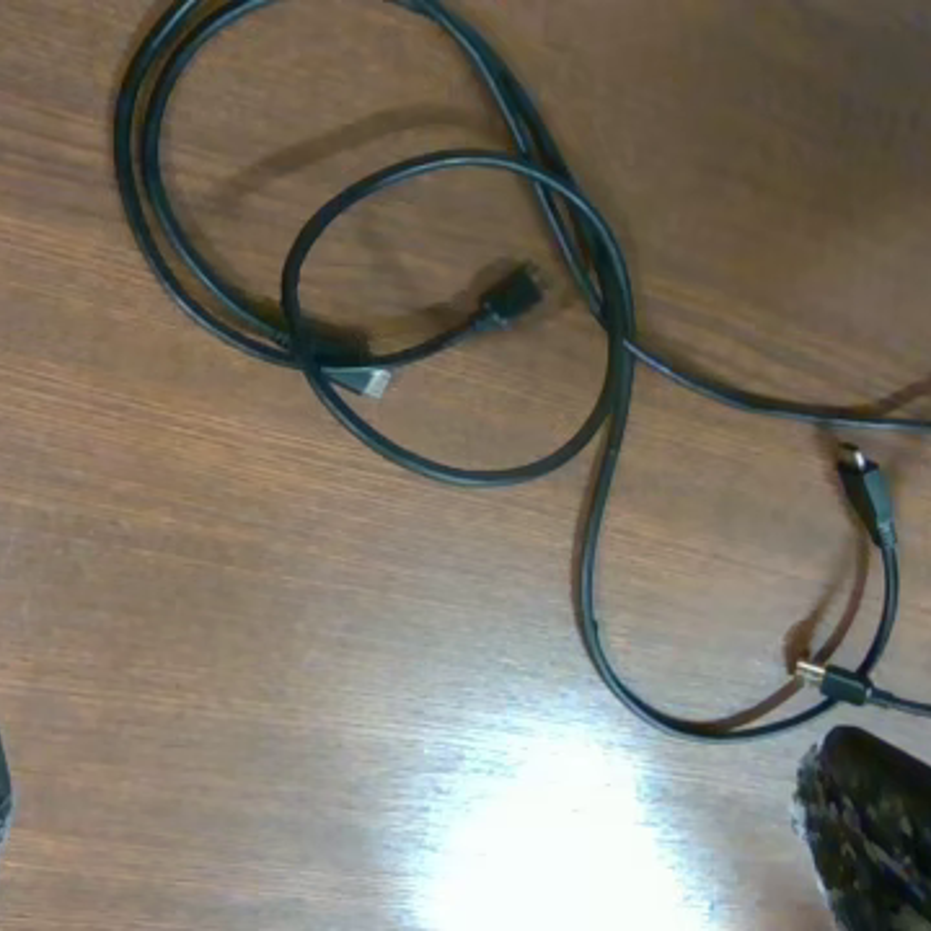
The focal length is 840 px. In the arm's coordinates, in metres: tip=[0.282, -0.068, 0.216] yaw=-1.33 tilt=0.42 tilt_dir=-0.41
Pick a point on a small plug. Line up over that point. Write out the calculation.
Small plug: pixel (865, 479)
Where the gripper would land: (263, 480)
Gap right in the picture ≈ 0.265 m
Gap up in the picture ≈ -0.005 m
Picture right, in the arm's axes = (cos(yaw), sin(yaw)) = (cos(-1.33), sin(-1.33)) = (0.238, -0.971)
Picture up, in the arm's axes = (-sin(yaw), cos(yaw)) = (0.971, 0.238)
Move = gap right · picture right + gap up · picture up = 0.265 · (0.238, -0.971) + (-0.005) · (0.971, 0.238) = (0.058, -0.259) m
Goal = tip + move = (0.282, -0.068) + (0.058, -0.259) = (0.340, -0.327) m
Length of the move = √(0.058² + (-0.259)²) = 0.265 m
Lined up before the move (within 0.02 m)? 0.265 ≥ 0.02, so no
